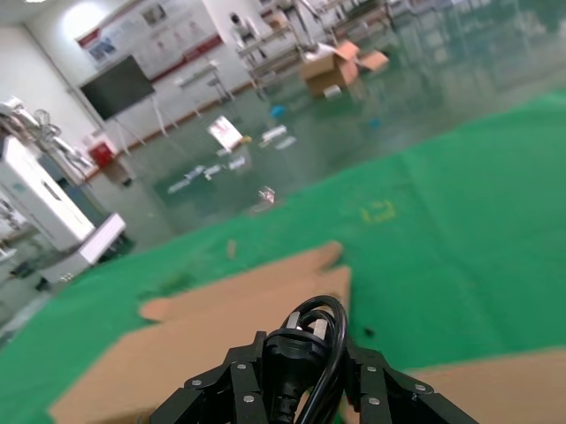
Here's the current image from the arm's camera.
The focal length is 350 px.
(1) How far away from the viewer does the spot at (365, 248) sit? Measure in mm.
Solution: 409 millimetres.
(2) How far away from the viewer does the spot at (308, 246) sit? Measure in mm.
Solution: 470 millimetres.
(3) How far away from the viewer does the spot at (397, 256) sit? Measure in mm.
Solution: 374 millimetres.
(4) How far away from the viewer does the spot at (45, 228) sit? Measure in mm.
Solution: 2722 millimetres.
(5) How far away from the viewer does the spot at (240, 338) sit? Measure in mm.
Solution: 363 millimetres.
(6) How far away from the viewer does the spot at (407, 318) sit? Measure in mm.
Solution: 306 millimetres.
